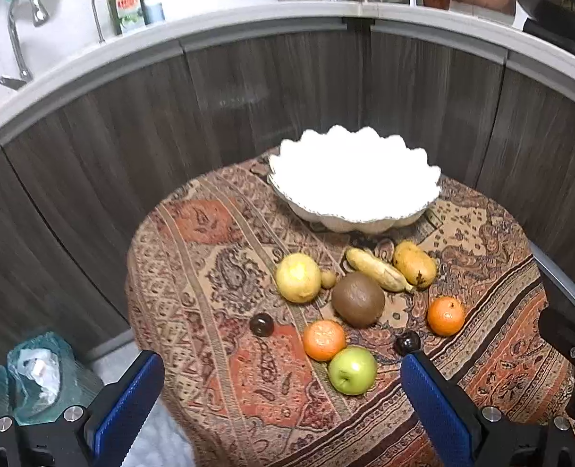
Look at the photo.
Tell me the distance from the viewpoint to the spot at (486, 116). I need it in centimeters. 44.0 cm
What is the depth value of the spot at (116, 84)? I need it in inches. 16.5 in
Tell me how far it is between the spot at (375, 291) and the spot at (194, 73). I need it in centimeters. 50.9 cm
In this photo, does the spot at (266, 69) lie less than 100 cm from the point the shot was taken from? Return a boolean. True
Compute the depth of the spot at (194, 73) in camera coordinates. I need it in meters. 0.494 m
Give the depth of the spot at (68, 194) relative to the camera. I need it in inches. 18.6 in
